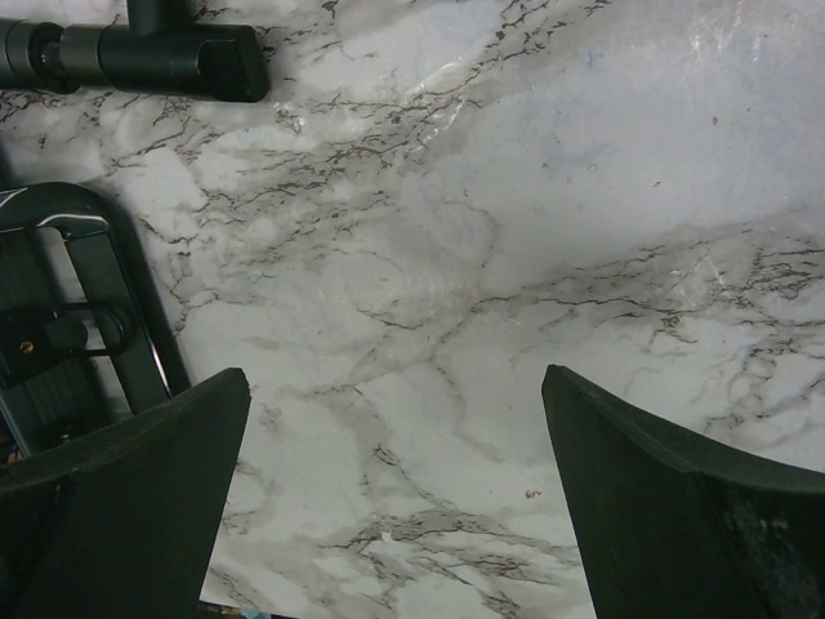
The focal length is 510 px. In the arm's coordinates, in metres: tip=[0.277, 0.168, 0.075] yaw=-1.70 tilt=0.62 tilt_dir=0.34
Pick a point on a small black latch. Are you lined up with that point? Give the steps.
Small black latch: at (39, 335)
Spot straight below the gripper: (447, 313)
Gap right in the picture ≈ -0.187 m
Gap up in the picture ≈ -0.017 m
Picture right, in the arm's axes = (cos(yaw), sin(yaw)) = (cos(-1.70), sin(-1.70)) = (-0.129, -0.992)
Picture up, in the arm's axes = (-sin(yaw), cos(yaw)) = (0.992, -0.129)
Move = gap right × picture right + gap up × picture up = -0.187 × (-0.129, -0.992) + (-0.017) × (0.992, -0.129) = (0.007, 0.188) m
Goal = tip + move = (0.277, 0.168) + (0.007, 0.188) = (0.284, 0.356) m
Length of the move = √(0.007² + 0.188²) = 0.188 m
Lined up (within 0.02 m)? 0.188 ≥ 0.02, so no
